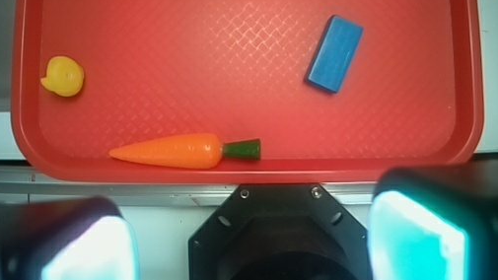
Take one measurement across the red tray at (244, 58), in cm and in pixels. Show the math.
True size ≈ 39.0 cm
Opposite edges: (16, 21), (476, 21)
Apparent size = 476 − 16 = 460 px
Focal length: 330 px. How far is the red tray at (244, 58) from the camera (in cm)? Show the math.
Distance = focal length × true size ÷ apparent size = 330 × 39.0 ÷ 460 = 28.0 cm
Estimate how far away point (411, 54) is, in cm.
27.5
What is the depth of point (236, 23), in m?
0.274
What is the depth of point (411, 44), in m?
0.276
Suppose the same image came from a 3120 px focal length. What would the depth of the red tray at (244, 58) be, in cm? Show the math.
Distance = focal length × true size ÷ apparent size = 3120 × 39.0 ÷ 460 = 264.5 cm
